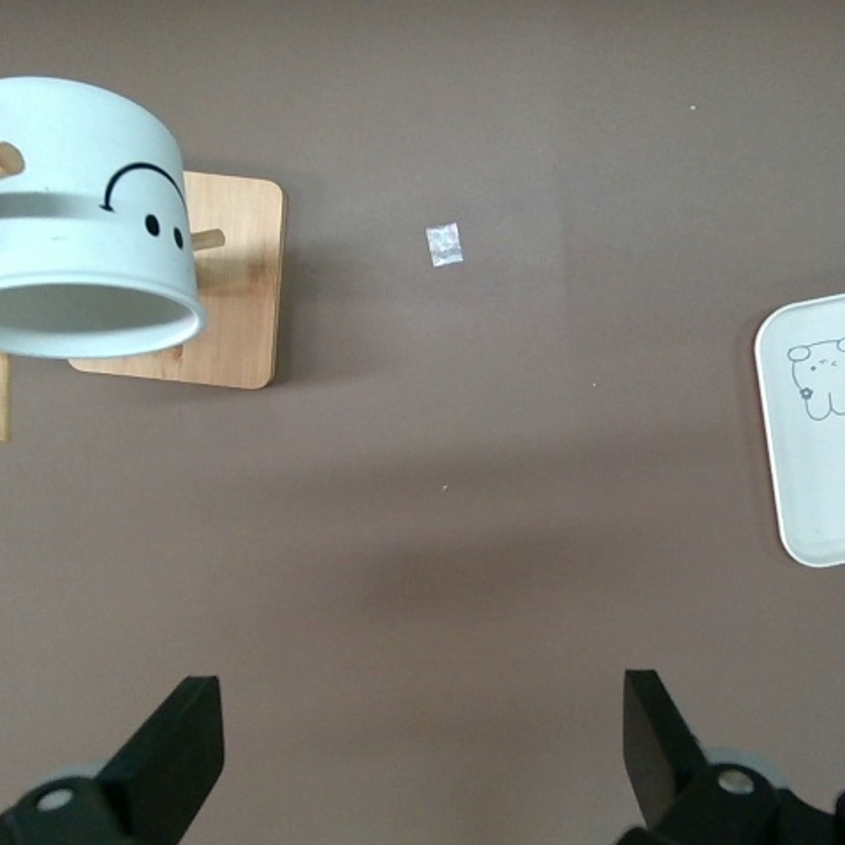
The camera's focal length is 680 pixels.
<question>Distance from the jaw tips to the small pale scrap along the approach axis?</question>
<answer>15.1 inches</answer>
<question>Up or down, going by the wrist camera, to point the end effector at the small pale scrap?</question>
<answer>up</answer>
